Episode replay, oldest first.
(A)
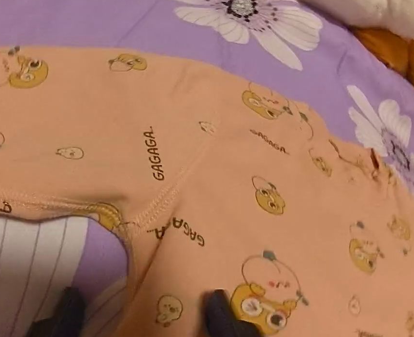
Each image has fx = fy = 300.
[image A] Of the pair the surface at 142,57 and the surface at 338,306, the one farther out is the surface at 142,57.
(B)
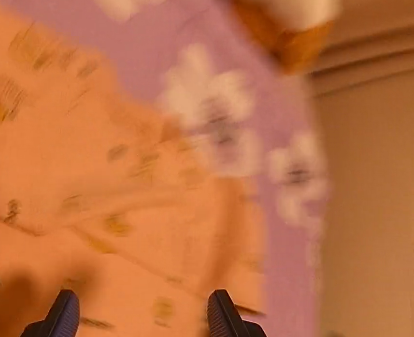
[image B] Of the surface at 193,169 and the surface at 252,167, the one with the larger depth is the surface at 252,167.
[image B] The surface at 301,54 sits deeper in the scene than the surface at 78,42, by 28 cm.
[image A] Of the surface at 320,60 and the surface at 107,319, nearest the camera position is the surface at 107,319.
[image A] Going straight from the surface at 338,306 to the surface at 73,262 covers 17 cm.
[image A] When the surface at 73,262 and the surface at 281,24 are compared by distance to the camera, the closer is the surface at 73,262.
